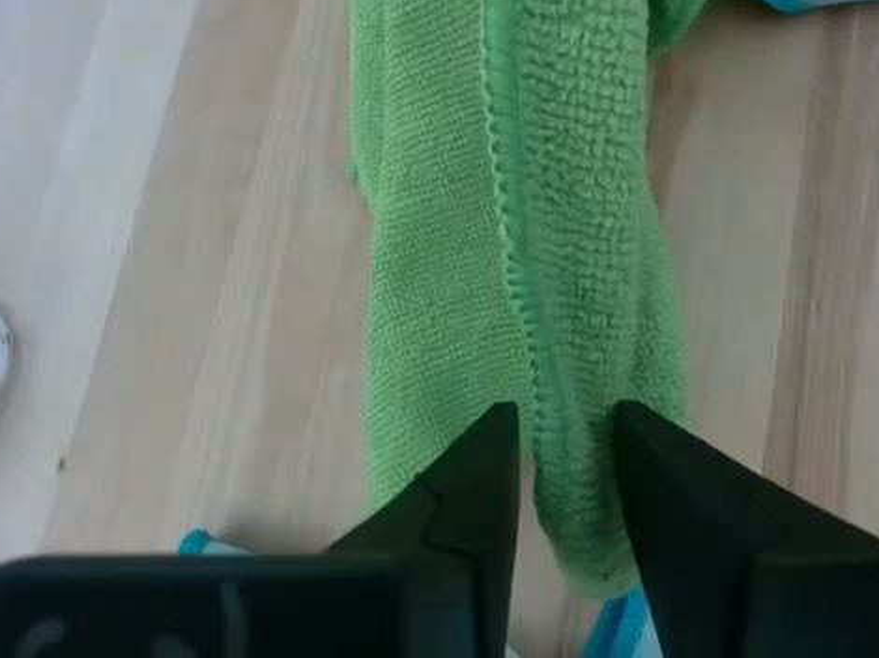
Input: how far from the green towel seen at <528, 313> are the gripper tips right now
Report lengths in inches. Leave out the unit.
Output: 1.0
